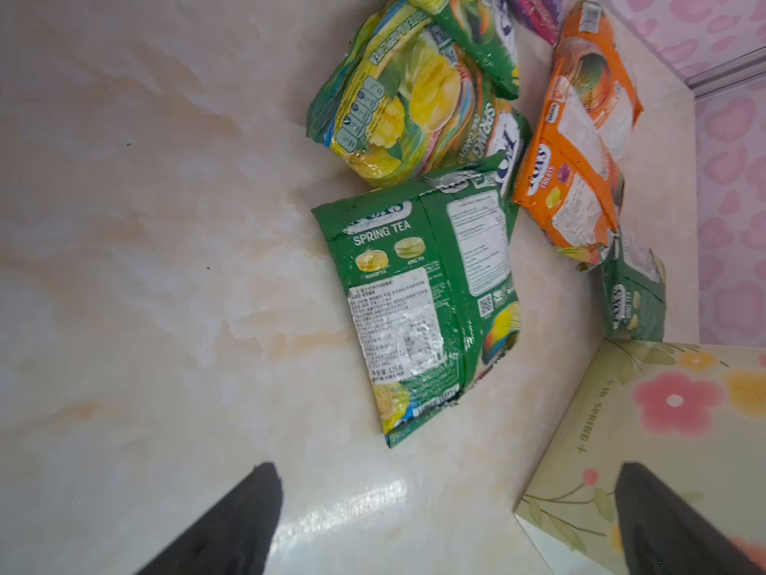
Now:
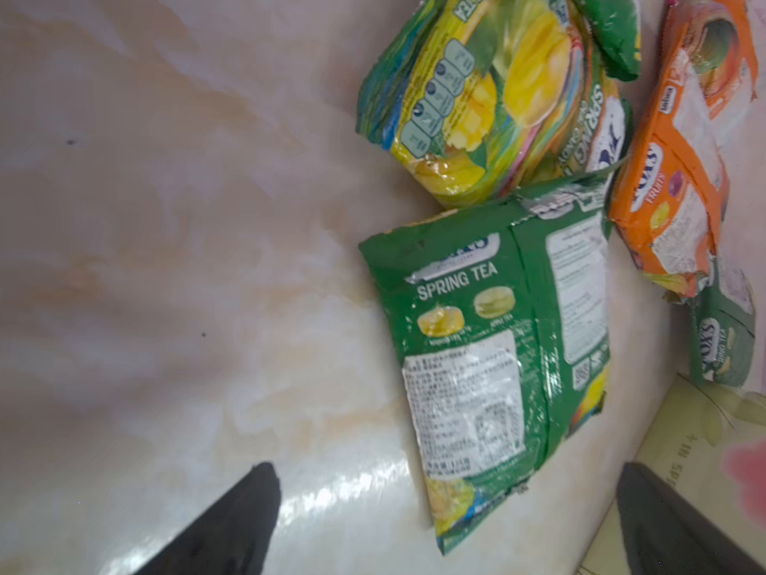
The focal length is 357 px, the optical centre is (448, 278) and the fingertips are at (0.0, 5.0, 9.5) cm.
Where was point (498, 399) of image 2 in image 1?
[419, 319]
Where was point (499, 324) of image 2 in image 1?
[414, 263]
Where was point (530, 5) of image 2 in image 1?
[424, 52]
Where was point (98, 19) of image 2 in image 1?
[144, 74]
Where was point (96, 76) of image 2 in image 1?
[141, 106]
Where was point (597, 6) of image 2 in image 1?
[474, 50]
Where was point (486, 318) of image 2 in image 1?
[404, 258]
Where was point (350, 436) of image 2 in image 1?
[314, 353]
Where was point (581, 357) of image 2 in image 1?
[484, 292]
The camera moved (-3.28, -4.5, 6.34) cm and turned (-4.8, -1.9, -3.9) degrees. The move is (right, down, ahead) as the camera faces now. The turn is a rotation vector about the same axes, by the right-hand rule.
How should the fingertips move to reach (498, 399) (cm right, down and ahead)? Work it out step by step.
Match in image 1: (419, 319)
Lens distortion: small
Without the rotation = (419, 319) rotated by (4.8, 1.9, 3.9) degrees = (429, 287)
Shift in y = 287 - 399 = -112 px
Pixels from centre = 287 - 278 = 9 px
Depth = (focal length * move down - pixels from centre * move ahead) / shift = (357 * (-4.5) - 9 * 6.34) / (-112) = (-1606.5 - 57.06) / (-112) = -1663.56 / (-112) = 14.9 cm
Right of the camera: about 2.1 cm
Down from the camera: about 4.7 cm
From the fingertips = (right, down, depth) - fingertips = (2.1, 4.7, 14.9) - (0.0, 5.0, 9.5) = (2.1, -0.3, 5.4) cm
If I closed now, would that point be between the fingertips? no
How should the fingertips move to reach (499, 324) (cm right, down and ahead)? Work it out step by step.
Match in image 1: (414, 263)
Lens distortion: small
Without the rotation = (414, 263) rotated by (4.8, 1.9, 3.9) degrees = (428, 231)
Shift in y = 231 - 324 = -93 px
Pixels from centre = 231 - 278 = -47 px
Depth = (focal length * move down - pixels from centre * move ahead) / shift = (357 * (-4.5) - (-47) * 6.34) / (-93) = (-1606.5 - (-297.98)) / (-93) = -1308.52 / (-93) = 14.1 cm
Right of the camera = (x - centre x) * depth / focal length = (499 - 448) * 14.1 / 357 = 2.0 cm
Down from the camera = (y - centre y) * depth / focal length = (324 - 278) * 14.1 / 357 = 1.8 cm
From the fingertips = (right, down, depth) - fingertips = (2.0, 1.8, 14.1) - (0.0, 5.0, 9.5) = (2.0, -3.2, 4.6) cm
If I closed now, would that point be between the fingertips? no
